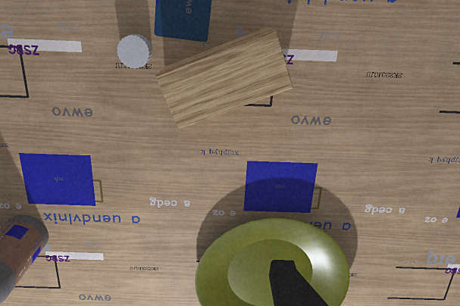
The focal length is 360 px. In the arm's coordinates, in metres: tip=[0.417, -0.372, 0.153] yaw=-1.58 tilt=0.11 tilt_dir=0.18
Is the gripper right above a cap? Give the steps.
Cap: at (134, 51)
Going straight down, the gripper lands at: (188, 94)
Gap right in the image ~ -0.056 m
Gap up in the image ~ 0.032 m
Image right, in the arm's axes = (cos(yaw), sin(yaw)) = (cos(-1.58), sin(-1.58)) = (-0.009, -1.000)
Image up, in the arm's axes = (-sin(yaw), cos(yaw)) = (1.000, -0.009)
Move = gap right * image right + gap up * image up = -0.056 * (-0.009, -1.000) + 0.032 * (1.000, -0.009) = (0.033, 0.056) m
New position = tip + move = (0.417, -0.372) + (0.033, 0.056) = (0.450, -0.316) m
Length of the move = sqrt(0.033**2 + 0.056**2) = 0.065 m
Lined up (within 0.02 m)? 0.065 >= 0.02, so no
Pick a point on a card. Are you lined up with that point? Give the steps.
Card: at (183, 5)
Going straight down, the gripper lands at: (188, 94)
Gap right in the image ~ -0.010 m
Gap up in the image ~ 0.075 m
Image right, in the arm's axes = (cos(yaw), sin(yaw)) = (cos(-1.58), sin(-1.58)) = (-0.009, -1.000)
Image up, in the arm's axes = (-sin(yaw), cos(yaw)) = (1.000, -0.009)
Move = gap right * image right + gap up * image up = -0.010 * (-0.009, -1.000) + 0.075 * (1.000, -0.009) = (0.075, 0.009) m
New position = tip + move = (0.417, -0.372) + (0.075, 0.009) = (0.492, -0.363) m
Length of the move = sqrt(0.075**2 + 0.009**2) = 0.076 m
Lined up (within 0.02 m)? 0.076 >= 0.02, so no
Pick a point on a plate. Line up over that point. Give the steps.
Plate: at (246, 270)
Going straight down, the gripper lands at: (188, 94)
Gap right in the image ~ 0.073 m
Gap up in the image ~ -0.242 m
Image right, in the arm's axes = (cos(yaw), sin(yaw)) = (cos(-1.58), sin(-1.58)) = (-0.009, -1.000)
Image up, in the arm's axes = (-sin(yaw), cos(yaw)) = (1.000, -0.009)
Move = gap right * image right + gap up * image up = 0.073 * (-0.009, -1.000) + (-0.242) * (1.000, -0.009) = (-0.243, -0.071) m
New position = tip + move = (0.417, -0.372) + (-0.243, -0.071) = (0.174, -0.443) m
Length of the move = sqrt((-0.243)**2 + (-0.071)**2) = 0.253 m
Lined up already (within 0.02 m)? 0.253 >= 0.02, so no
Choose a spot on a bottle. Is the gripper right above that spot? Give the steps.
Bottle: at (7, 259)
Going straight down, the gripper lands at: (188, 94)
Gap right in the image ~ -0.187 m
Gap up in the image ~ -0.179 m
Image right, in the arm's axes = (cos(yaw), sin(yaw)) = (cos(-1.58), sin(-1.58)) = (-0.009, -1.000)
Image up, in the arm's axes = (-sin(yaw), cos(yaw)) = (1.000, -0.009)
Move = gap right * image right + gap up * image up = -0.187 * (-0.009, -1.000) + (-0.179) * (1.000, -0.009) = (-0.177, 0.189) m
New position = tip + move = (0.417, -0.372) + (-0.177, 0.189) = (0.240, -0.183) m
Length of the move = sqrt((-0.177)**2 + 0.189**2) = 0.259 m
Lined up (within 0.02 m)? 0.259 >= 0.02, so no
